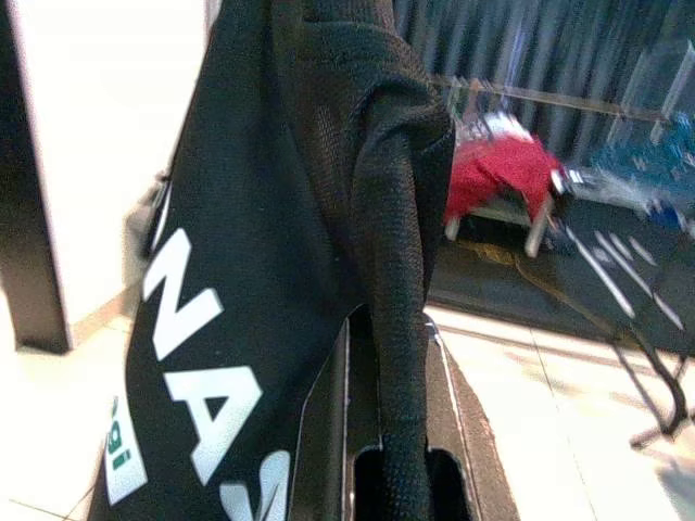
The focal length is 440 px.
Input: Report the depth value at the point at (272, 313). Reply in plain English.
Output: Roughly 0.119 m from the viewpoint.
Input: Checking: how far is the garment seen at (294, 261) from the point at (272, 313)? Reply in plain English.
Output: 0.015 m or so.
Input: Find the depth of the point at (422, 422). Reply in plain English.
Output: About 0.064 m from the camera.
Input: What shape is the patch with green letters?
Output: The visible part of the patch looks rectangular.
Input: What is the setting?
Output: It is an indoor room with a pale tiled floor.
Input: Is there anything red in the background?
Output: Yes, there is a red cloth in the background.
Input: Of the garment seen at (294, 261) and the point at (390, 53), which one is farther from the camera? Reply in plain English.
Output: The garment seen at (294, 261), it's more distant.
